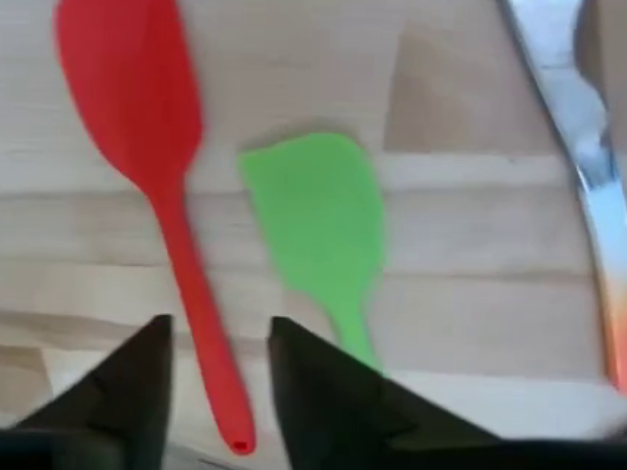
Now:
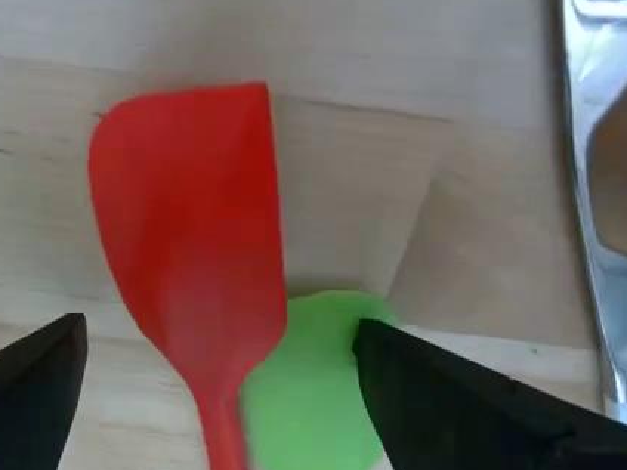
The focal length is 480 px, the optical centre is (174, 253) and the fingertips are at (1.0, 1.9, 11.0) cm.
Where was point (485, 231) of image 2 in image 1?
[454, 66]
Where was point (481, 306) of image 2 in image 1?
[461, 129]
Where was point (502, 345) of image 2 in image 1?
[484, 159]
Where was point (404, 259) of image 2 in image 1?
[391, 98]
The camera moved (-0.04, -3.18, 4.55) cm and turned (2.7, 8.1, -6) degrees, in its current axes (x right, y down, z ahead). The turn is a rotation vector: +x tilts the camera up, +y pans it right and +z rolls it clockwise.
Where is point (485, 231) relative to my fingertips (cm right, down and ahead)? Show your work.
In image 1: (454, 66)
Lens distortion: small
Without the rotation = (454, 66) rotated by (-2.7, -8.1, 6) degrees = (381, 128)
Shift in x = 381 − 485 = -104 px
Pixels from centre = 381 − 174 = 207 px
Depth = (focal length × move right − pixels from centre × move ahead) ÷ shift = (480 × (-0.04) − 207 × 4.55) ÷ (-104) = (-19.2 − 941.85) ÷ (-104) = -961.05 ÷ (-104) = 9.2 cm
Right of the camera = (x − centre x) × depth ÷ focal length = (485 − 174) × 9.2 ÷ 480 = 6.0 cm
Down from the camera = (y − centre y) × depth ÷ focal length = (231 − 253) × 9.2 ÷ 480 = -0.4 cm
From the fingertips = (right, down, depth) − fingertips = (6.0, -0.4, 9.2) − (1.0, 1.9, 11.0) = (5.0, -2.3, -1.8) cm
Between the fingers? no
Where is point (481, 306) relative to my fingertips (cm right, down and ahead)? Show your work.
In image 1: (461, 129)
Lens distortion: small
Without the rotation = (461, 129) rotated by (-2.7, -8.1, 6) degrees = (383, 185)
Shift in y = 185 − 306 = -121 px
Pixels from centre = 185 − 253 = -68 px
Depth = (focal length × move down − pixels from centre × move ahead) ÷ shift = (480 × (-3.18) − (-68) × 4.55) ÷ (-121) = (-1526.4 − (-309.4)) ÷ (-121) = -1217 ÷ (-121) = 10.1 cm
Right of the camera = (x − centre x) × depth ÷ focal length = (481 − 174) × 10.1 ÷ 480 = 6.5 cm
Down from the camera = (y − centre y) × depth ÷ focal length = (306 − 253) × 10.1 ÷ 480 = 1.1 cm
From the fingertips = (right, down, depth) − fingertips = (6.5, 1.1, 10.1) − (1.0, 1.9, 11.0) = (5.5, -0.8, -0.9) cm
Between the fingers? no
